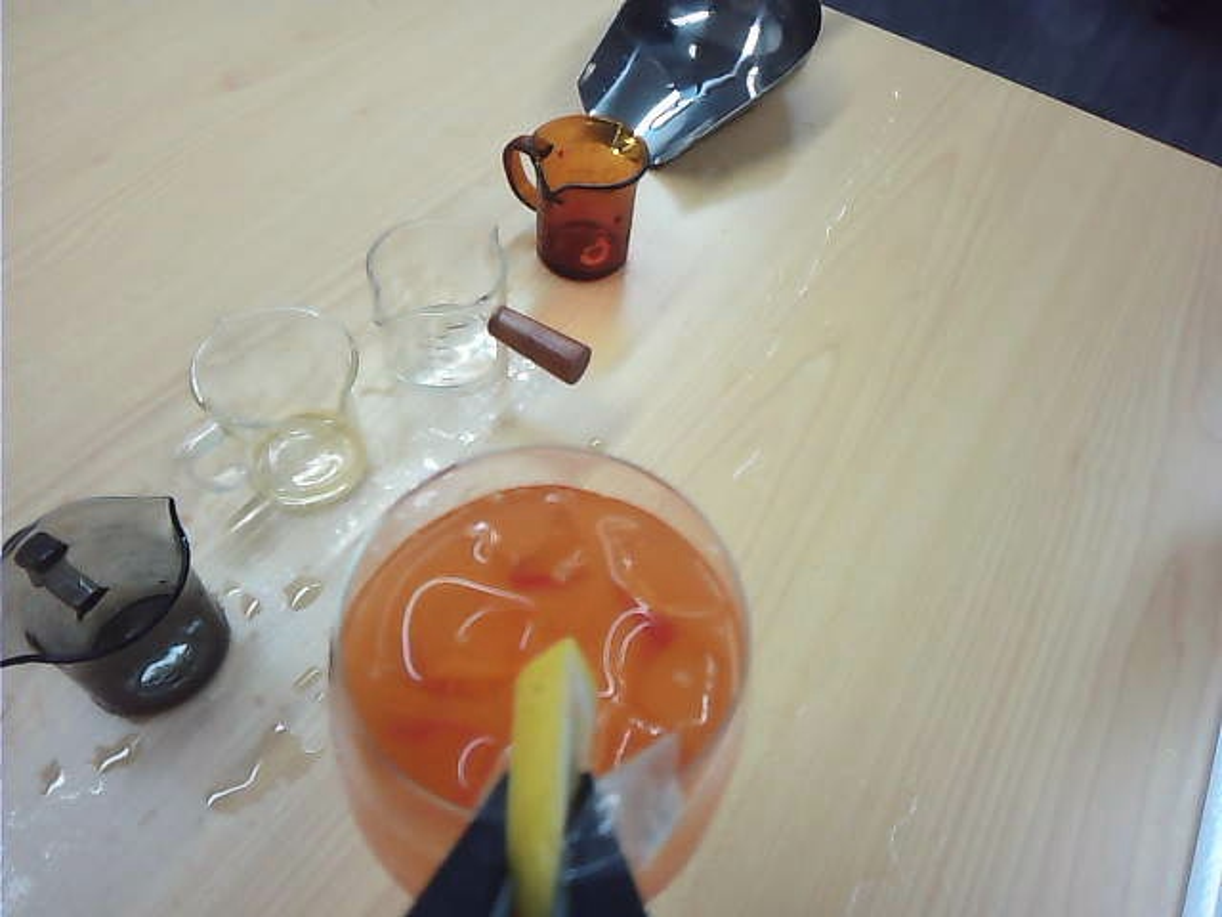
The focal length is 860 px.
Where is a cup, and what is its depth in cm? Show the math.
Pixel: (592, 161)
Edges: (559, 119), (619, 266)
Span in the image = √((619 - 559)² + (266 - 119)²) = 159 px
Actual span ≈ 7.7 cm
Depth = focal length · actual span / span in the image = 860 · 7.7 / 159 = 41.6 cm
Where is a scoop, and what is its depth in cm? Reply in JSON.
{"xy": [676, 67], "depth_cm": 55.5}
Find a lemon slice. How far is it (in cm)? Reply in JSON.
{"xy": [554, 688], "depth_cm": 9.9}
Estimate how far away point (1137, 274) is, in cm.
50.5
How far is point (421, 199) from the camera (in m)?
0.483
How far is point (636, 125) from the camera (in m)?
0.517
